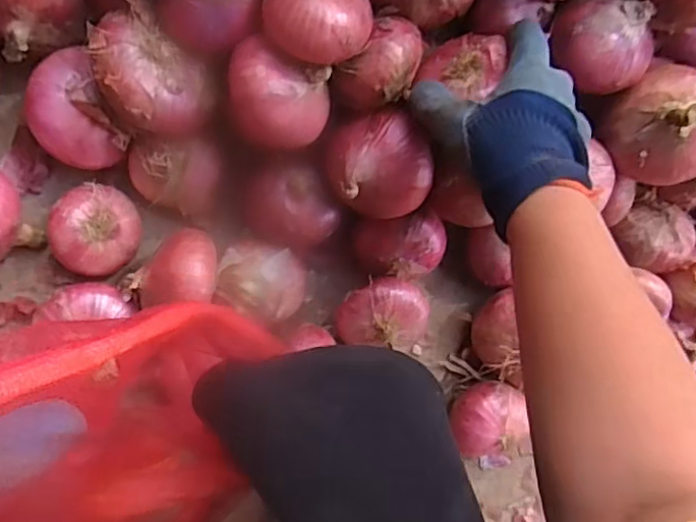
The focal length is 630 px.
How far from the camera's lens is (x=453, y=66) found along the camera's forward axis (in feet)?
1.55

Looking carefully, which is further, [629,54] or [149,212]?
[149,212]

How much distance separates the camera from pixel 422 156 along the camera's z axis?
0.49m

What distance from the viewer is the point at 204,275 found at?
1.620 feet

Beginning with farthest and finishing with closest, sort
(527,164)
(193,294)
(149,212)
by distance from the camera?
1. (149,212)
2. (193,294)
3. (527,164)

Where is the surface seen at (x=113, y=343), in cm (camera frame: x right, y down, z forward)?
(-8.1, 2.8, 21.6)

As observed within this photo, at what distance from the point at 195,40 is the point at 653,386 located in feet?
1.20

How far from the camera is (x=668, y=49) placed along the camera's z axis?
552mm

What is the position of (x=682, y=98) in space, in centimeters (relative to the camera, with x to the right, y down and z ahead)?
(25.7, -12.5, 49.6)

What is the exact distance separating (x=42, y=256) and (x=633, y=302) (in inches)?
18.02

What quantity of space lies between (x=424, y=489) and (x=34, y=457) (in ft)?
0.43

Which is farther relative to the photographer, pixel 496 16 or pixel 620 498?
pixel 496 16

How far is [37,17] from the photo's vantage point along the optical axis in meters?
0.47

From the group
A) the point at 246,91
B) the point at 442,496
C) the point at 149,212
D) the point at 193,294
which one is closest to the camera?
the point at 442,496

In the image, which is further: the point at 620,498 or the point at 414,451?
the point at 620,498

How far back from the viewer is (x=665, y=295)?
22.86 inches

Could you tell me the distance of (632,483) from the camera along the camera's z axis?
0.957ft

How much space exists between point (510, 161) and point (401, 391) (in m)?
0.16

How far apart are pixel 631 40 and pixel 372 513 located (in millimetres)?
422

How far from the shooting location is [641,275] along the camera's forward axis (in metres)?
0.59

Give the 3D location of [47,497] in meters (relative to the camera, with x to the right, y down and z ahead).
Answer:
(-0.230, 0.180, 0.477)

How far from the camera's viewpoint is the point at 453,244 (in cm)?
59.7

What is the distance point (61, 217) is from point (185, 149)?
11.0cm
